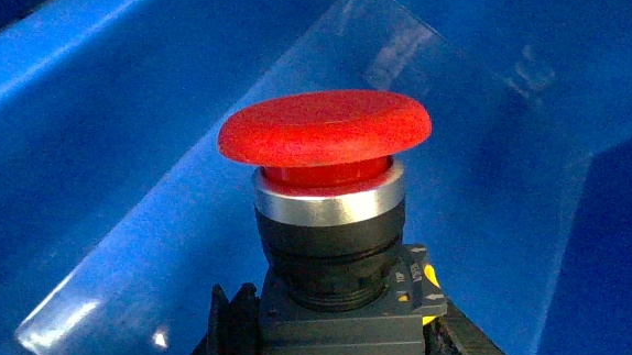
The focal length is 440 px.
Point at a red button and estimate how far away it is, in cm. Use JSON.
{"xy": [320, 139], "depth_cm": 6.6}
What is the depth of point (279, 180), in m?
0.075
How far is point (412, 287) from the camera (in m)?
0.085
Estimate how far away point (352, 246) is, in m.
0.075
